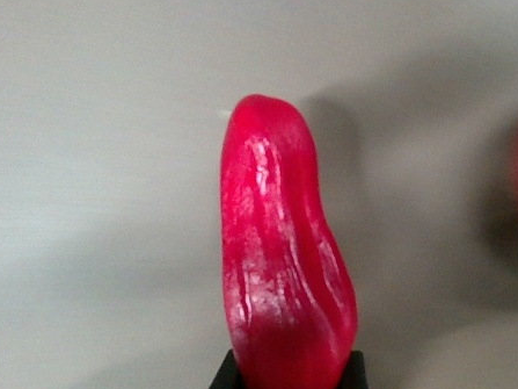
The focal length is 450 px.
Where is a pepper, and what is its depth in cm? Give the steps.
Position in the image: (289, 294)
Edge pixels: (223, 300), (353, 291)
Size in pixels = √((353 - 223)² + (300 - 291)²) = 130 px
True size ≈ 3.8 cm
Distance = focal length · true size / size in pixels = 450 · 3.8 / 130 = 13.2 cm
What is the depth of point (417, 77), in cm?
17.0
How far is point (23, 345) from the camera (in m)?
0.20
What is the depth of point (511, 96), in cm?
17.1
